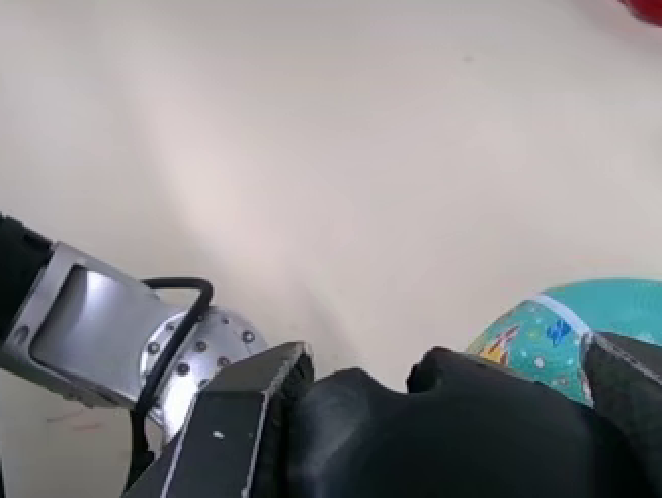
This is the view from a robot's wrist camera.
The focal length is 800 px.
From where the picture was taken, the point at column 229, row 320 is about 358 millimeters away.
The estimated depth of the point at column 509, row 490 from the camera is 71 millimeters.
The depth at the point at column 140, row 177 is 572 millimeters.
The point at column 128, row 162 is at a depth of 583 millimeters.
Along the camera's viewing axis, the point at column 98, row 377 is 346 millimeters out.
Of the two, the point at column 189, row 478 and the point at column 11, row 314, the farther is the point at column 11, row 314.
